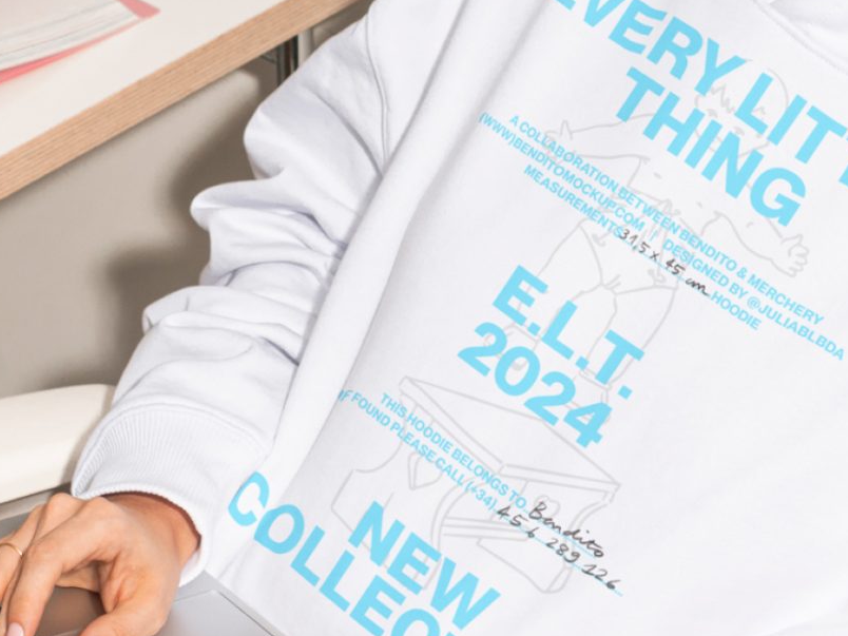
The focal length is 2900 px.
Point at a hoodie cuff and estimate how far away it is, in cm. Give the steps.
Position in the image: (169, 464)
Edge pixels: (87, 446), (239, 480)
Size in the image = sqrt((239 - 87)**2 + (480 - 446)**2) = 156 px
Real size ~ 9.0 cm
Distance from the camera = focal length * real size / size in the image = 2900 * 9.0 / 156 = 167.3 cm
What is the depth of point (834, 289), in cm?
151.9
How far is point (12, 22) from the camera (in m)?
1.853
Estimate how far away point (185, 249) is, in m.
2.244
